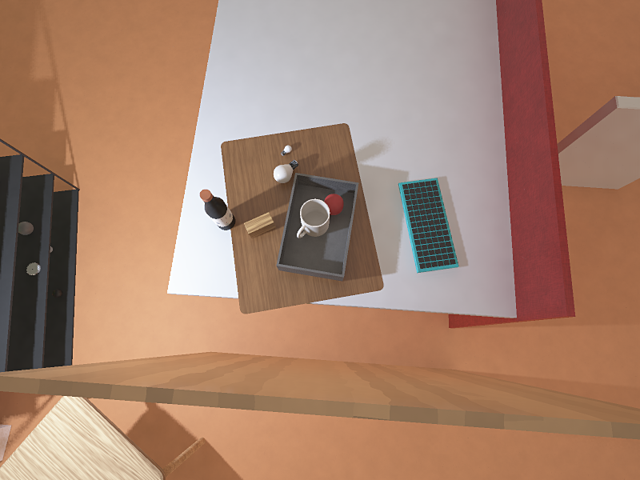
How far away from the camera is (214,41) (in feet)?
4.560

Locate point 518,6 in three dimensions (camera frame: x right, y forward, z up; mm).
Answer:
(664, 1251, 782)

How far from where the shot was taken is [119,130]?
198.4cm

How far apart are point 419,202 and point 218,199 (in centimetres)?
62.7

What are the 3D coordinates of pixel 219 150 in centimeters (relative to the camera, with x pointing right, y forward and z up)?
(-34.1, 127.3, 30.6)

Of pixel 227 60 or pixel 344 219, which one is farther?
pixel 227 60

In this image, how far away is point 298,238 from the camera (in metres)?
1.189

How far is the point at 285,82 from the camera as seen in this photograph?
4.407ft

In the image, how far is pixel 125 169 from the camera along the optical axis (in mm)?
1925

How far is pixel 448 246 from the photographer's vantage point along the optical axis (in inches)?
46.03

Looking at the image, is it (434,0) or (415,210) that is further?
(434,0)

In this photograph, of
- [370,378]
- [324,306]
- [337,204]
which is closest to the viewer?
[370,378]

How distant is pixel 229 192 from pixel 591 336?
1.720 m

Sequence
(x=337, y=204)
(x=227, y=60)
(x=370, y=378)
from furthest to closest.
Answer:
(x=227, y=60) > (x=337, y=204) > (x=370, y=378)

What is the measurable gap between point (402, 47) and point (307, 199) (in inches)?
27.24

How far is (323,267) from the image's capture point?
116.5 centimetres

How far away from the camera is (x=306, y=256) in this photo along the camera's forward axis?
3.851 feet

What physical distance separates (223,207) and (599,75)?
224.2cm

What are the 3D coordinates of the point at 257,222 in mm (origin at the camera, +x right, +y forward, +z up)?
(-192, 1147, 53)

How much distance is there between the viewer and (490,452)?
158.6 cm

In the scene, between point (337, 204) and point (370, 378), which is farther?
point (337, 204)

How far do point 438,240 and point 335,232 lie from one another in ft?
1.058

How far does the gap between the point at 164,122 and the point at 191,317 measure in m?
1.048
